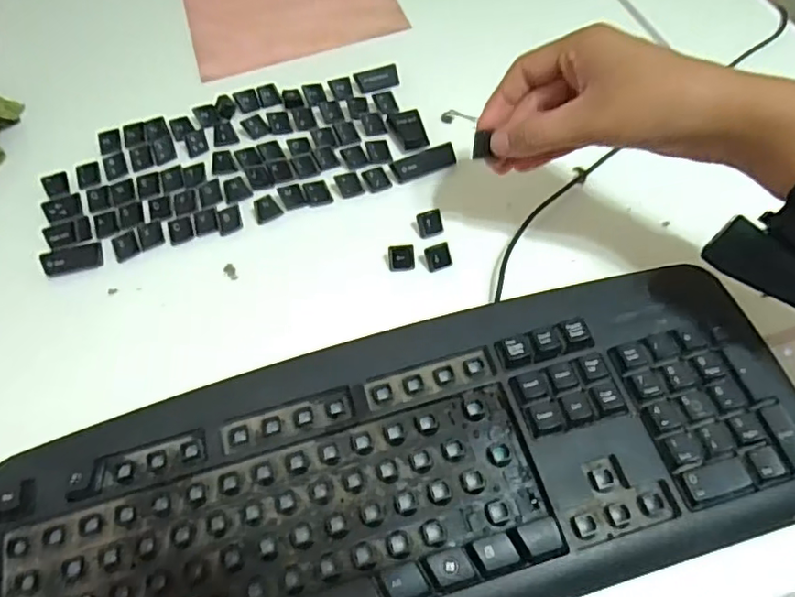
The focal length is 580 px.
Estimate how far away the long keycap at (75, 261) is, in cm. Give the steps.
Edges: (41, 265), (102, 252)
True size ≈ 4.5 cm
Apparent size = sqrt((102 - 41)^2 + (265 - 252)^2) = 62 px
Depth = focal length * true size / apparent size = 580 * 4.5 / 62 = 42.1 cm
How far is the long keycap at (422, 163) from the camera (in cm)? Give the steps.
Edges: (393, 174), (454, 151)
True size ≈ 5.0 cm
Apparent size = sqrt((454 - 393)^2 + (174 - 151)^2) = 65 px
Depth = focal length * true size / apparent size = 580 * 5.0 / 65 = 44.6 cm
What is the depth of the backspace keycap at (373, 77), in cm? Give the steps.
Edges: (355, 83), (397, 72)
True size ≈ 3.7 cm
Apparent size = sqrt((397 - 355)^2 + (83 - 72)^2) = 43 px
Depth = focal length * true size / apparent size = 580 * 3.7 / 43 = 49.9 cm
